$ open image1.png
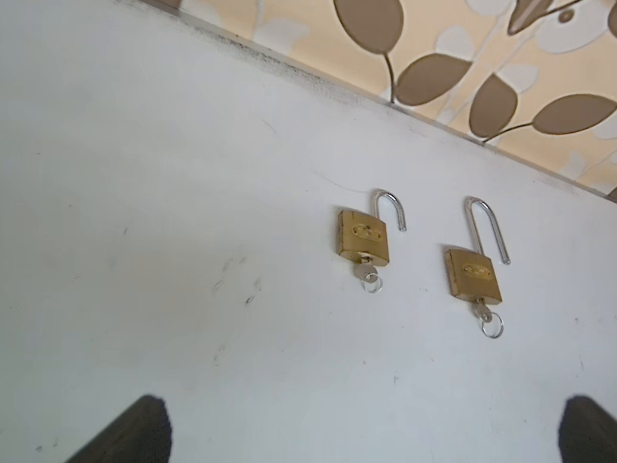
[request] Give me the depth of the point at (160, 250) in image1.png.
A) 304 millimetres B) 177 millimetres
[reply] A)
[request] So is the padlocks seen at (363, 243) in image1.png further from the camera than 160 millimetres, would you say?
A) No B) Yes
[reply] B)
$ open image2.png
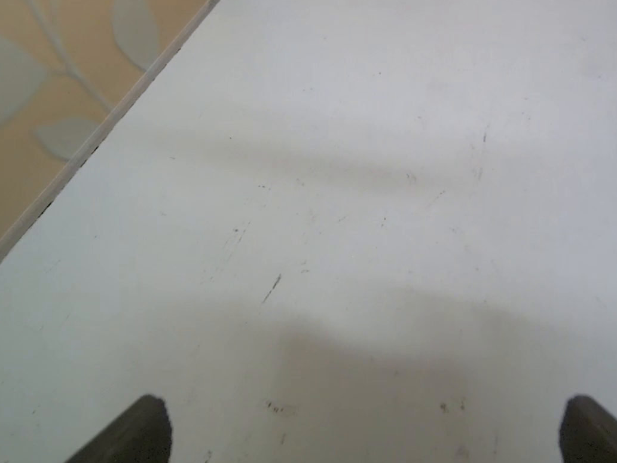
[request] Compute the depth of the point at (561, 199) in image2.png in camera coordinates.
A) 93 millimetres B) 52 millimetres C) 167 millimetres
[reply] C)
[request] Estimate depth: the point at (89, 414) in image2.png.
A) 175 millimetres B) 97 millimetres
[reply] A)
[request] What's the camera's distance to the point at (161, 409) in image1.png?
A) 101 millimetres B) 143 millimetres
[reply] A)
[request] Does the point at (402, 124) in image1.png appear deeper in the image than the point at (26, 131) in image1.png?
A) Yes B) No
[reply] A)
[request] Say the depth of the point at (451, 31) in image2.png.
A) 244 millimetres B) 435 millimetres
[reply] A)
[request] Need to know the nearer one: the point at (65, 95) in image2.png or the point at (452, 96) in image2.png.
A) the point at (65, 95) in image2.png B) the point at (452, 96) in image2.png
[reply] B)
